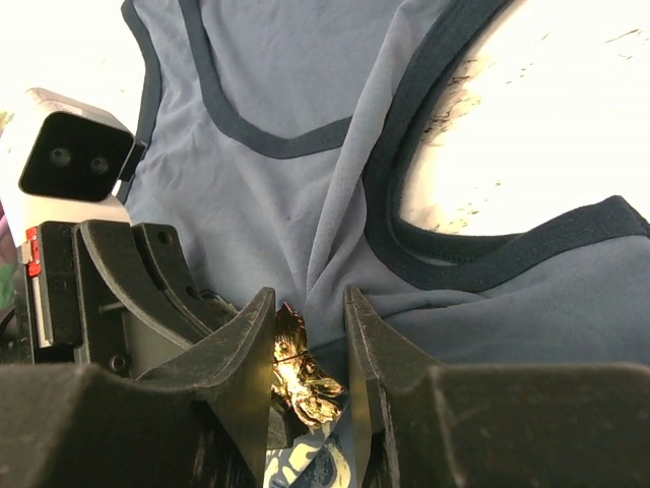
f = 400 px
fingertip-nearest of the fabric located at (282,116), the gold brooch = The gold brooch
